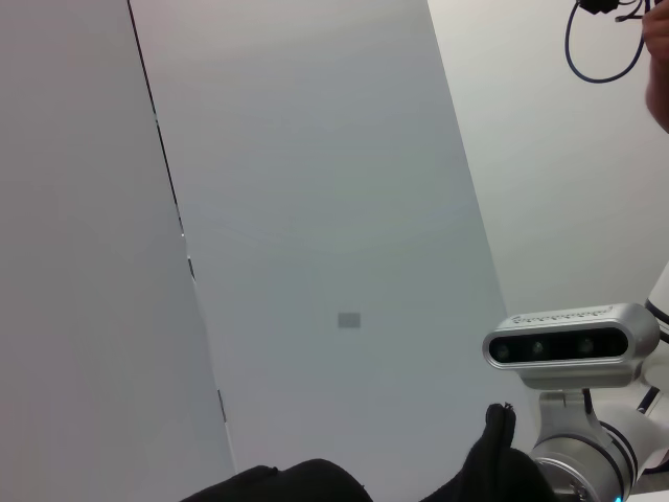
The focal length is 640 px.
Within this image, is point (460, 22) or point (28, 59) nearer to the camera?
point (28, 59)

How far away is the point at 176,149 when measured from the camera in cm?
92.9

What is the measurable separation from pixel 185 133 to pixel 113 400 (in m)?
0.410

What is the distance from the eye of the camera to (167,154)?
929 mm

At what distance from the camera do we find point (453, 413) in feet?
2.802

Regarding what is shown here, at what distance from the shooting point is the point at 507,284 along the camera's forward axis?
0.851 m

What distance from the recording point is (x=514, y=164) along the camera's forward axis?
33.52 inches

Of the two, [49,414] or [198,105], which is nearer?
[49,414]

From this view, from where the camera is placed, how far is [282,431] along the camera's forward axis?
2.933ft

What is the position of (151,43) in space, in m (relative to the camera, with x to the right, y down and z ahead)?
(-0.259, -0.309, 0.942)

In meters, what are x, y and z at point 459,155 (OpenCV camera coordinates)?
(0.177, -0.133, 0.858)

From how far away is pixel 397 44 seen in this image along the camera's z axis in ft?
2.879

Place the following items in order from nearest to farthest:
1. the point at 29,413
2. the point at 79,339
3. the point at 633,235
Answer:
the point at 29,413, the point at 79,339, the point at 633,235

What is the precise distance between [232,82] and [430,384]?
0.508 m

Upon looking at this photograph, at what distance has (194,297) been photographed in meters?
0.915

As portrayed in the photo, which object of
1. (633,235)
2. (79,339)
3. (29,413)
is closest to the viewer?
(29,413)

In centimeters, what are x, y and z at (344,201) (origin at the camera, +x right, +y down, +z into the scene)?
(2.4, -7.4, 88.4)

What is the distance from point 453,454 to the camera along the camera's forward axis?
853mm

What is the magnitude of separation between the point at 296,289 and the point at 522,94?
0.402 meters

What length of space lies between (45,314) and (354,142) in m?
0.459

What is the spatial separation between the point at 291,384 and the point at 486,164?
0.403 metres

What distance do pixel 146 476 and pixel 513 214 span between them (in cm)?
55.6
